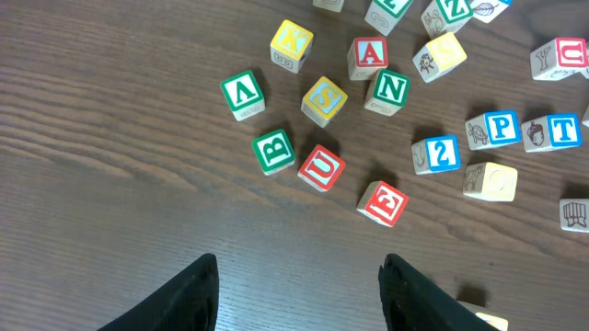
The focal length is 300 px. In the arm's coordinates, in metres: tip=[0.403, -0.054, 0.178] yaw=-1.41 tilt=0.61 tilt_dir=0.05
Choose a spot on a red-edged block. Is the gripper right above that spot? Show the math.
Red-edged block: at (324, 165)
Going straight down, the gripper lands at: (280, 231)
Gap right in the picture ≈ 0.037 m
Gap up in the picture ≈ 0.057 m
Picture right, in the arm's axes = (cos(yaw), sin(yaw)) = (cos(-1.41), sin(-1.41)) = (0.160, -0.987)
Picture up, in the arm's axes = (-sin(yaw), cos(yaw)) = (0.987, 0.160)
Move = gap right × picture right + gap up × picture up = 0.037 × (0.160, -0.987) + 0.057 × (0.987, 0.160) = (0.062, -0.027) m
New position = tip + move = (0.403, -0.054) + (0.062, -0.027) = (0.465, -0.081) m
Distance to move = √(0.062² + (-0.027)²) = 0.068 m
Lined up (within 0.02 m)? 0.068 ≥ 0.02, so no
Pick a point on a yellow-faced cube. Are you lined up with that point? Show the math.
Yellow-faced cube: at (326, 97)
Going straight down, the gripper lands at: (280, 231)
Gap right in the picture ≈ 0.037 m
Gap up in the picture ≈ 0.117 m
Picture right, in the arm's axes = (cos(yaw), sin(yaw)) = (cos(-1.41), sin(-1.41)) = (0.160, -0.987)
Picture up, in the arm's axes = (-sin(yaw), cos(yaw)) = (0.987, 0.160)
Move = gap right × picture right + gap up × picture up = 0.037 × (0.160, -0.987) + 0.117 × (0.987, 0.160) = (0.121, -0.018) m
New position = tip + move = (0.403, -0.054) + (0.121, -0.018) = (0.524, -0.072) m
Distance to move = √(0.121² + (-0.018)²) = 0.122 m
Lined up (within 0.02 m)? 0.122 ≥ 0.02, so no
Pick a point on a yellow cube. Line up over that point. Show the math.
Yellow cube: at (491, 177)
Going straight down, the gripper lands at: (280, 231)
Gap right in the picture ≈ 0.185 m
Gap up in the picture ≈ 0.049 m
Picture right, in the arm's axes = (cos(yaw), sin(yaw)) = (cos(-1.41), sin(-1.41)) = (0.160, -0.987)
Picture up, in the arm's axes = (-sin(yaw), cos(yaw)) = (0.987, 0.160)
Move = gap right × picture right + gap up × picture up = 0.185 × (0.160, -0.987) + 0.049 × (0.987, 0.160) = (0.078, -0.175) m
New position = tip + move = (0.403, -0.054) + (0.078, -0.175) = (0.481, -0.229) m
Distance to move = √(0.078² + (-0.175)²) = 0.192 m
Lined up already (within 0.02 m)? 0.192 ≥ 0.02, so no
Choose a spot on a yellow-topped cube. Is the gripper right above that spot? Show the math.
Yellow-topped cube: at (444, 47)
Going straight down, the gripper lands at: (280, 231)
Gap right in the picture ≈ 0.148 m
Gap up in the picture ≈ 0.169 m
Picture right, in the arm's axes = (cos(yaw), sin(yaw)) = (cos(-1.41), sin(-1.41)) = (0.160, -0.987)
Picture up, in the arm's axes = (-sin(yaw), cos(yaw)) = (0.987, 0.160)
Move = gap right × picture right + gap up × picture up = 0.148 × (0.160, -0.987) + 0.169 × (0.987, 0.160) = (0.190, -0.119) m
New position = tip + move = (0.403, -0.054) + (0.190, -0.119) = (0.593, -0.173) m
Distance to move = √(0.190² + (-0.119)²) = 0.224 m
Lined up (within 0.02 m)? 0.224 ≥ 0.02, so no
